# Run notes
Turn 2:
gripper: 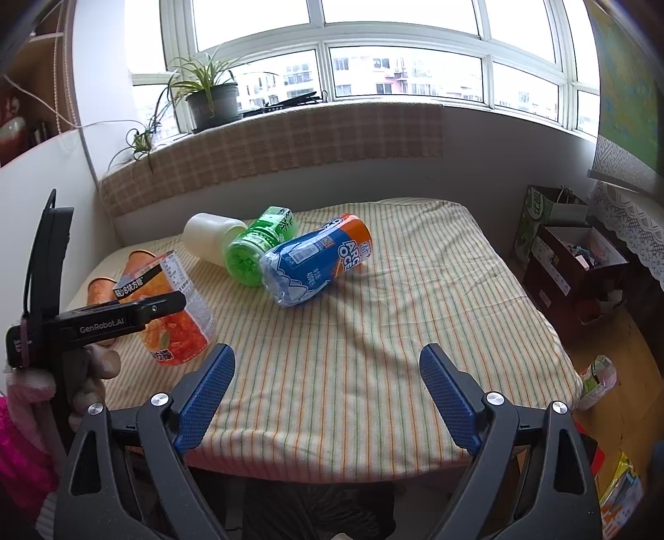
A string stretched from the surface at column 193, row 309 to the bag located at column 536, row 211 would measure 78 centimeters.
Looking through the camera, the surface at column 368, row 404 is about 19 centimeters away.
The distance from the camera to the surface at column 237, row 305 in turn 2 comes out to 30 centimeters.
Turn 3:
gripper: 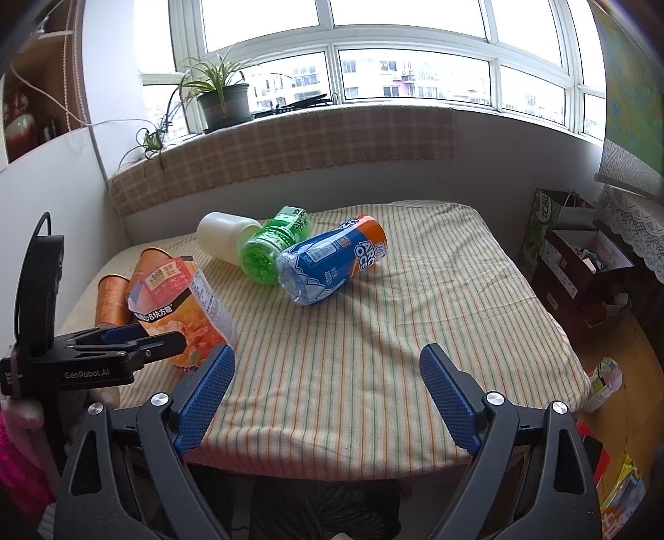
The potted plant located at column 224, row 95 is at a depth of 49 centimeters.
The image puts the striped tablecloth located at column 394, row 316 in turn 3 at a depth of 26 centimeters.
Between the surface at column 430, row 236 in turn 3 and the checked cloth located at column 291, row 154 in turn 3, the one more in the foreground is the surface at column 430, row 236 in turn 3.
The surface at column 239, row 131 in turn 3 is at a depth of 47 centimeters.
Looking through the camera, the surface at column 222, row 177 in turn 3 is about 54 centimeters away.
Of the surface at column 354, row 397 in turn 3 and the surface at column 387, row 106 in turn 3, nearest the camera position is the surface at column 354, row 397 in turn 3.
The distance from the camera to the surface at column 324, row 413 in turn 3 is 19 centimeters.
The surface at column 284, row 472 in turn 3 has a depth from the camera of 16 centimeters.
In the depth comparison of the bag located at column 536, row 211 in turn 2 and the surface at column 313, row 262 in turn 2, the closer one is the surface at column 313, row 262 in turn 2.
